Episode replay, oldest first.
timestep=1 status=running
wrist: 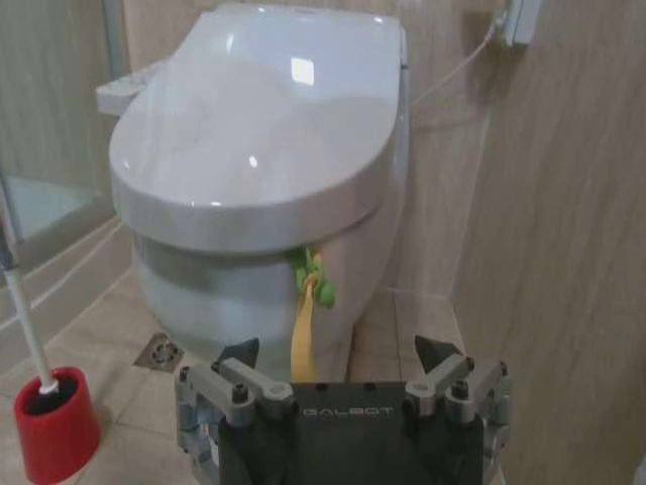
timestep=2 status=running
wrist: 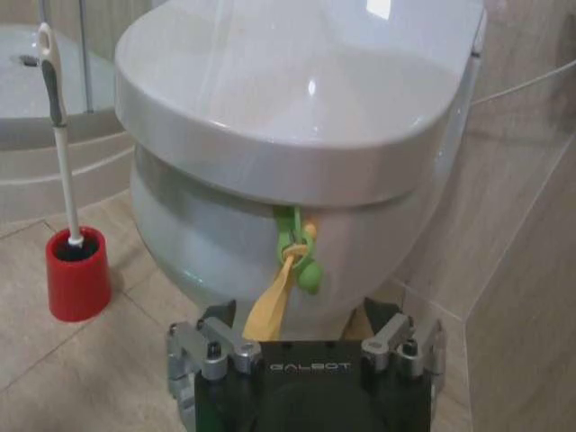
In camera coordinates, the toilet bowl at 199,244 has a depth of 9.8 inches.
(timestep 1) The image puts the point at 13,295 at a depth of 20.5 inches.
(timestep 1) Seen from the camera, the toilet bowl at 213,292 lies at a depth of 12.7 inches.
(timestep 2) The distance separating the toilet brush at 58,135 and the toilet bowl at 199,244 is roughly 17.2 inches.
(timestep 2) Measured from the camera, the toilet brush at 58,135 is 19.9 inches away.
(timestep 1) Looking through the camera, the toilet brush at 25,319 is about 20.9 inches away.
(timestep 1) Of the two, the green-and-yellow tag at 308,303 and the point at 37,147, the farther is the point at 37,147.
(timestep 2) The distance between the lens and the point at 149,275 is 23.6 inches.
